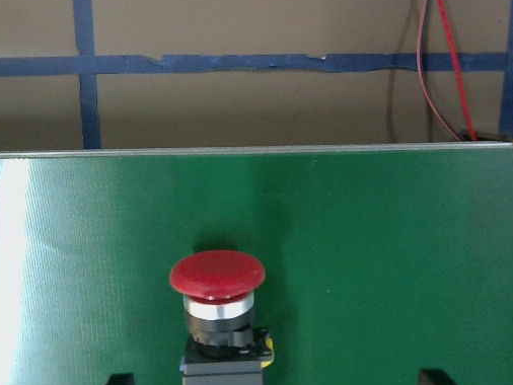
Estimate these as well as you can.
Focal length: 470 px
Input: Determine the length of the red button at [212, 277]. Use mm. Number only.
Output: 38
Input: Range to the red button at [212, 277] in mm? Number only.
Output: 186
